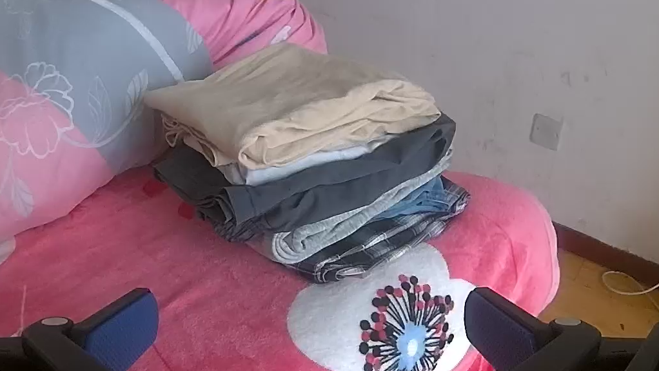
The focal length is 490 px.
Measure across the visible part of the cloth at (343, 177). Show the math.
Actual size ≈ 26.1 cm
Edges: (179, 196), (433, 168)
Size in pixels = √((433 − 179)² + (196 − 168)²) = 256 px
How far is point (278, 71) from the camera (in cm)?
54.3
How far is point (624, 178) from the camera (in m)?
1.188
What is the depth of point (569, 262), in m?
1.296
